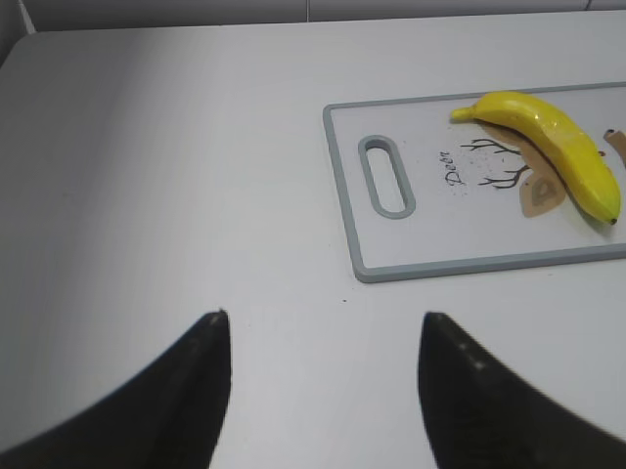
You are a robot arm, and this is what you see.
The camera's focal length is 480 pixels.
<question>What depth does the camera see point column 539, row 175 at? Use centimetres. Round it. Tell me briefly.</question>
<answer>About 46 centimetres.</answer>
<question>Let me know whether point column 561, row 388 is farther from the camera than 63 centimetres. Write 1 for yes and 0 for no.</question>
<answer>0</answer>
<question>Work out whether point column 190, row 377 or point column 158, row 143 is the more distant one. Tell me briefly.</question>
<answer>It would be point column 158, row 143.</answer>
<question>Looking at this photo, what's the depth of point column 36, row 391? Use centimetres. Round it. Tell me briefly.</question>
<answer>About 34 centimetres.</answer>
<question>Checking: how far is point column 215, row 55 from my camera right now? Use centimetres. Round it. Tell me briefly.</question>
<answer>Roughly 60 centimetres.</answer>
